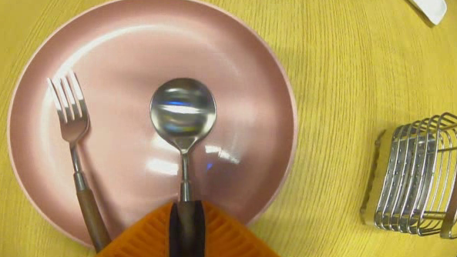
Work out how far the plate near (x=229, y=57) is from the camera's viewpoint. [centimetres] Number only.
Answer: 18.2
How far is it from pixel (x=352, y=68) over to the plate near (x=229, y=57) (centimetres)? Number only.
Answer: 11.6
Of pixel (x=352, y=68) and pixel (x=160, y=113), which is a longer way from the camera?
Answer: pixel (x=352, y=68)
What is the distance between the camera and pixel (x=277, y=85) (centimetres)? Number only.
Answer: 16.7
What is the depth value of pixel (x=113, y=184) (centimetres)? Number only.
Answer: 15.9
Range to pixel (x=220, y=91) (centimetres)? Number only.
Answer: 18.1
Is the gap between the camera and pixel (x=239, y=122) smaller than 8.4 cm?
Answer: No
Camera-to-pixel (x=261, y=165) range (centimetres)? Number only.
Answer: 16.6
